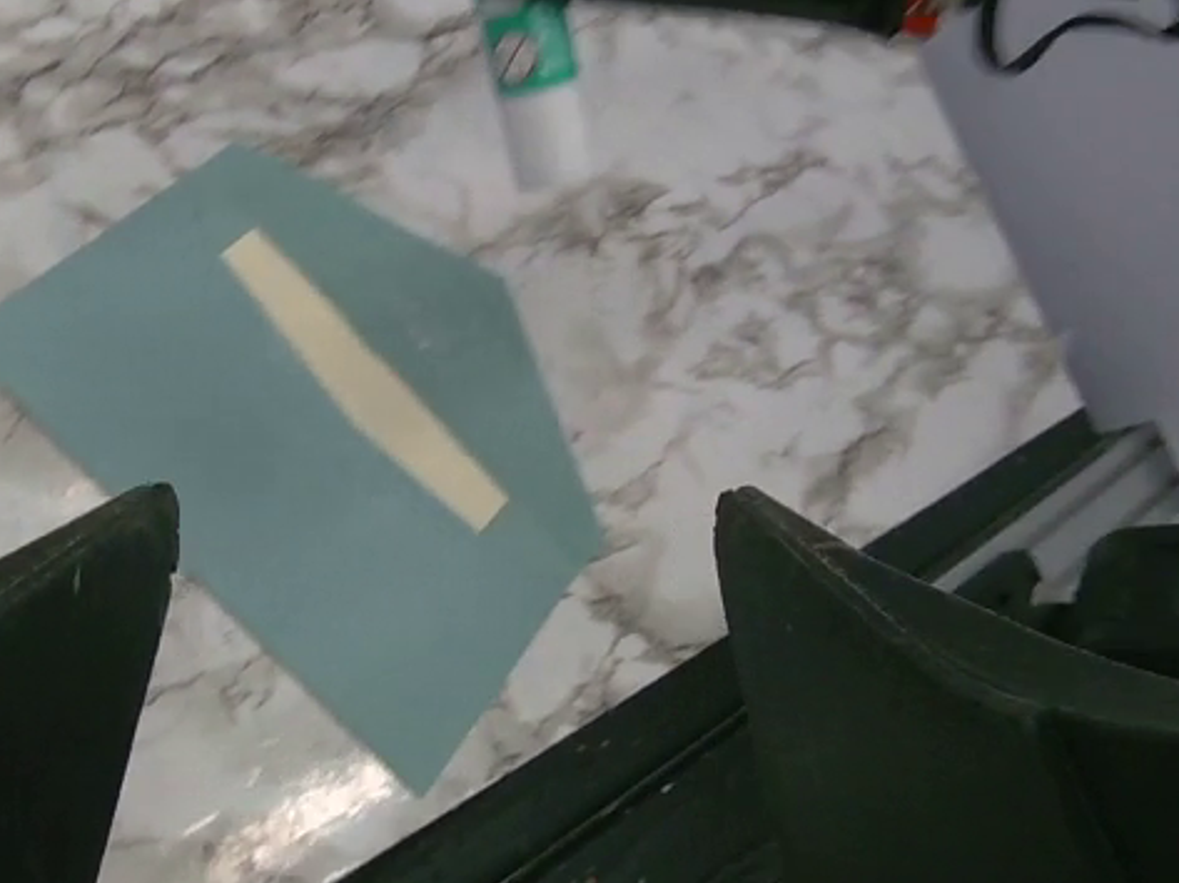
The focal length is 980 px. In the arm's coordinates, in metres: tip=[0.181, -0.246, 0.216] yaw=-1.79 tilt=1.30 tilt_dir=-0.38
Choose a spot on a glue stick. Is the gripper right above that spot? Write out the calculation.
Glue stick: pixel (519, 28)
Spot straight below the gripper: (146, 653)
Offset right in the image ≈ 0.020 m
Offset up in the image ≈ 0.108 m
Image right, in the arm's axes = (cos(yaw), sin(yaw)) = (cos(-1.79), sin(-1.79)) = (-0.217, -0.976)
Image up, in the arm's axes = (-sin(yaw), cos(yaw)) = (0.976, -0.217)
Move = offset right × image right + offset up × image up = 0.020 × (-0.217, -0.976) + 0.108 × (0.976, -0.217) = (0.101, -0.043) m
Goal = tip + move = (0.181, -0.246) + (0.101, -0.043) = (0.282, -0.289) m
Length of the move = √(0.101² + (-0.043)²) = 0.110 m
Lined up (within 0.02 m)? 0.110 ≥ 0.02, so no
